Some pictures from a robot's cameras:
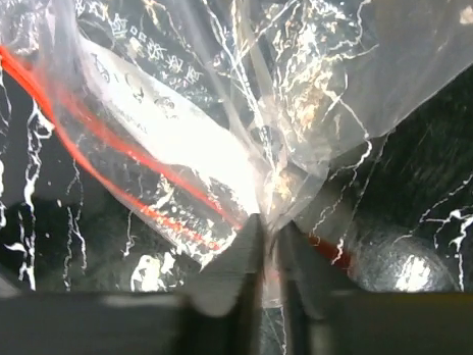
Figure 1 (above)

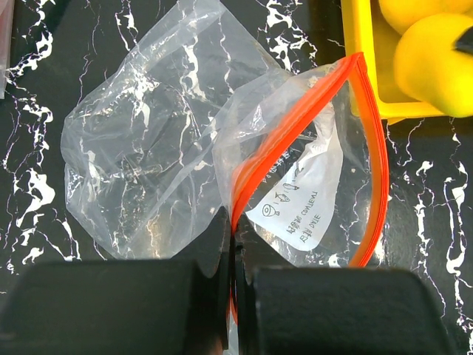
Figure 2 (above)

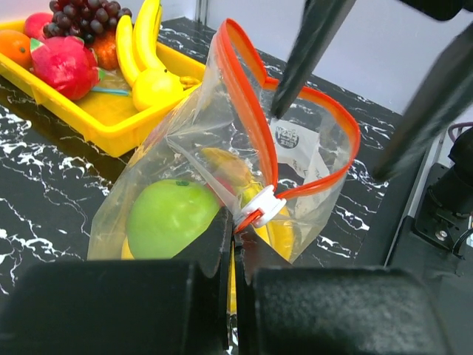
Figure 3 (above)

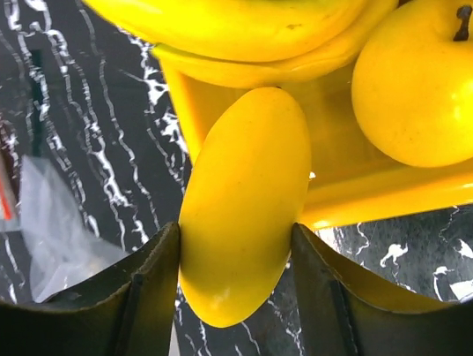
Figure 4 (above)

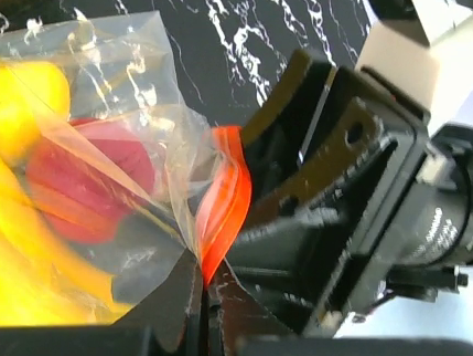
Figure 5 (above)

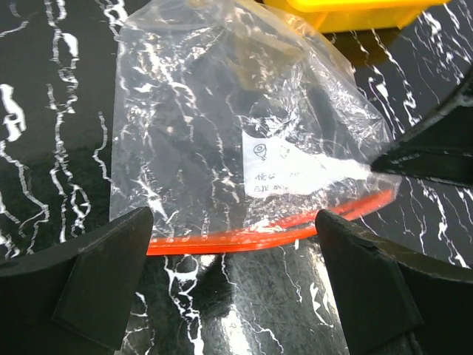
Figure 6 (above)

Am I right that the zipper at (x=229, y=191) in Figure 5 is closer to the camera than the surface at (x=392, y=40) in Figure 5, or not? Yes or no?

Yes

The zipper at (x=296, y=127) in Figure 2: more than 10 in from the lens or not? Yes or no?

No

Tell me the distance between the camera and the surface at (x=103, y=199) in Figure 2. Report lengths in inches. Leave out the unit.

11.4

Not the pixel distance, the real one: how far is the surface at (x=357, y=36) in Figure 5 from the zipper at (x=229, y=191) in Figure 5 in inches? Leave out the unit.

21.5

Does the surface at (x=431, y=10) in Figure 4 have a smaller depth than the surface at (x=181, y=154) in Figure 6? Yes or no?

Yes

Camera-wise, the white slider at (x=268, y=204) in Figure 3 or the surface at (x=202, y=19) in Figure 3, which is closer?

white slider at (x=268, y=204) in Figure 3

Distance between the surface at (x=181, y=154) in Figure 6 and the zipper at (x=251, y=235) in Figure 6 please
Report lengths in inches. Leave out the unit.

3.8

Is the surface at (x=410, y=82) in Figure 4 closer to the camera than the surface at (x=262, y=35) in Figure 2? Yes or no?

Yes

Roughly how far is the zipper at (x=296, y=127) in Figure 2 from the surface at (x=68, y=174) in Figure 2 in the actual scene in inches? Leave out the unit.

10.1

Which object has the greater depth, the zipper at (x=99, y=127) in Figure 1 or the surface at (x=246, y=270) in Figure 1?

zipper at (x=99, y=127) in Figure 1

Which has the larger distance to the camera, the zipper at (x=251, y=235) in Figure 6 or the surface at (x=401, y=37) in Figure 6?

surface at (x=401, y=37) in Figure 6

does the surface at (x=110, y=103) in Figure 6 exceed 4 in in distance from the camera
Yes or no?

Yes

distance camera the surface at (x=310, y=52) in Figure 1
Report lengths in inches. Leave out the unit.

6.8

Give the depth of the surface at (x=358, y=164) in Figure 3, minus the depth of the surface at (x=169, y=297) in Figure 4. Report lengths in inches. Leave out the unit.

15.2

